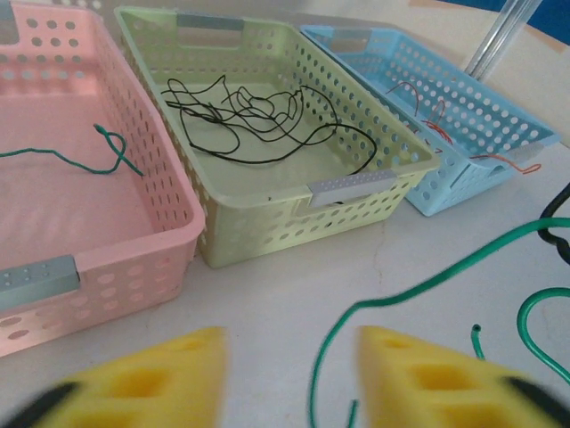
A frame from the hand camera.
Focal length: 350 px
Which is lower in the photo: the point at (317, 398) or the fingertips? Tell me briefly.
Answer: The point at (317, 398) is lower in the photo.
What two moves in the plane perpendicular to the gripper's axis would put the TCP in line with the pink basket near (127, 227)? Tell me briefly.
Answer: It's 123mm left and 53mm down in the gripper's frame.
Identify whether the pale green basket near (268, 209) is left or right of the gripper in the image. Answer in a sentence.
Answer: For alignment with the pale green basket near (268, 209), the direction of travel is left.
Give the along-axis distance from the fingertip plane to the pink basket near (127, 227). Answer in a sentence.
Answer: The fingertips would come level with the pink basket near (127, 227) after a forward move of 165mm.
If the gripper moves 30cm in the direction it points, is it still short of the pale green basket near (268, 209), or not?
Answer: no
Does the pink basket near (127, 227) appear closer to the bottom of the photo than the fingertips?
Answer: No.
